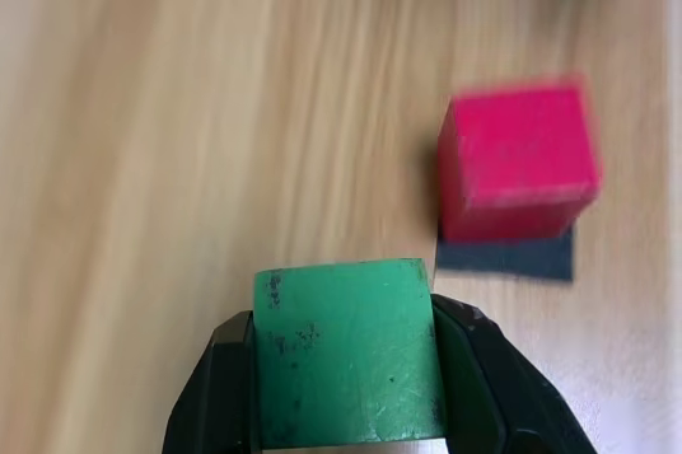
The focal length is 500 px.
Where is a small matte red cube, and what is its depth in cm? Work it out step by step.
Position in the image: (519, 172)
Opposite edges: (512, 89), (523, 238)
Size in the image = √((523 - 512)² + (238 - 89)²) = 149 px
Real size ≈ 5.3 cm
Depth = focal length · real size / size in the image = 500 · 5.3 / 149 = 17.8 cm
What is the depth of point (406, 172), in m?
0.208
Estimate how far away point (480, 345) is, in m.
0.099
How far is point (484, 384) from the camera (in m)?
0.090
